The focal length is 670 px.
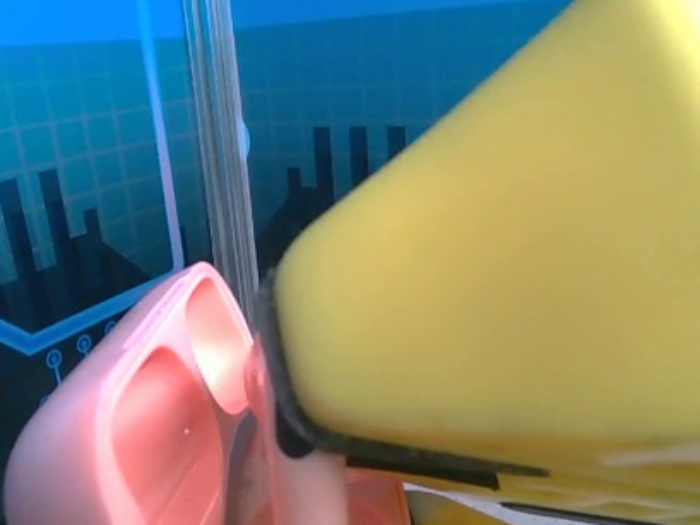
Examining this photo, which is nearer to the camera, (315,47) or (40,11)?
(40,11)

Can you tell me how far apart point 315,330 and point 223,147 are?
72.7cm

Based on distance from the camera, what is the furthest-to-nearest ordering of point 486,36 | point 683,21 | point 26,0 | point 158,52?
point 158,52 → point 486,36 → point 26,0 → point 683,21

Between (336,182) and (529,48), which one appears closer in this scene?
(529,48)

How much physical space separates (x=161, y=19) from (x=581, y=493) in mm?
719

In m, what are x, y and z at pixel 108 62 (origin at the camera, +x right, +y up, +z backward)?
(-0.232, 0.193, -0.631)

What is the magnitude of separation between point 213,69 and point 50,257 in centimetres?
27.4

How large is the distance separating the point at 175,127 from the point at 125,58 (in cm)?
9.4

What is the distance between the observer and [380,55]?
665 millimetres

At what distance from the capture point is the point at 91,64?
0.613m

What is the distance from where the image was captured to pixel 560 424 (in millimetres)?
41

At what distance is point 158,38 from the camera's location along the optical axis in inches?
27.00

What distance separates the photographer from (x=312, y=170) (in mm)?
738

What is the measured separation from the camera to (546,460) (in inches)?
1.78

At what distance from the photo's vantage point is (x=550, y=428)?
1.62 inches

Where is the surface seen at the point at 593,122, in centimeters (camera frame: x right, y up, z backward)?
(1.5, 0.9, -4.2)

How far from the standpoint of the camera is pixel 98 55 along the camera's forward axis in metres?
0.618

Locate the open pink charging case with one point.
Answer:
(122, 479)
